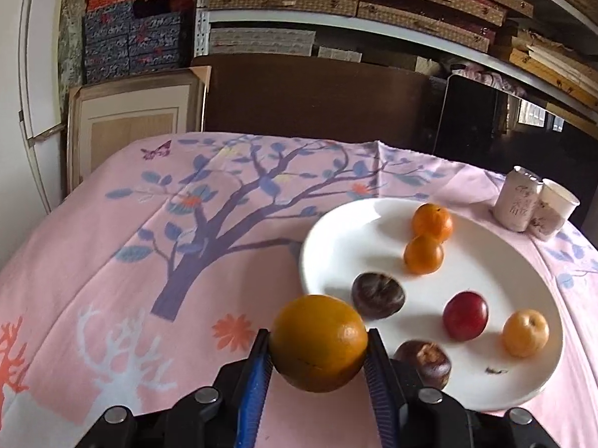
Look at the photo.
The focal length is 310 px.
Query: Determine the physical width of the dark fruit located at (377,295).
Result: 0.042 metres
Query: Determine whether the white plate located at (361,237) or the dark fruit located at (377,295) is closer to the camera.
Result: the dark fruit
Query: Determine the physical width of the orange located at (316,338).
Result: 0.034 metres
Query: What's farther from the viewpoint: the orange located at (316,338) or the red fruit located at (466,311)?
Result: the red fruit
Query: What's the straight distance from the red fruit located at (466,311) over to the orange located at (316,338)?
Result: 0.162 metres
